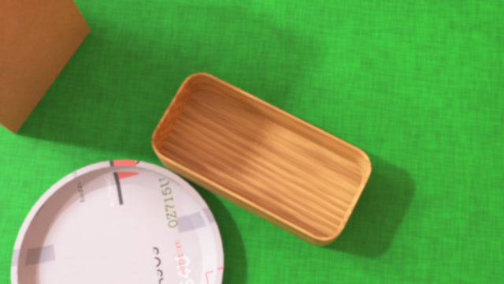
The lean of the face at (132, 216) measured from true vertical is 90°.
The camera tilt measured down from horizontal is 74°.
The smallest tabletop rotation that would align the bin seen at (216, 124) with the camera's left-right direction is 28°.
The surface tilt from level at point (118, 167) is 62°.
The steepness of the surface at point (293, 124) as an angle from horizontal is 90°.
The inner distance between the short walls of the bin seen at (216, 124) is 14.7 cm.
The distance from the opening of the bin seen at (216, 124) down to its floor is 3.4 cm.
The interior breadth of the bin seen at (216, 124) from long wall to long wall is 6.8 cm.
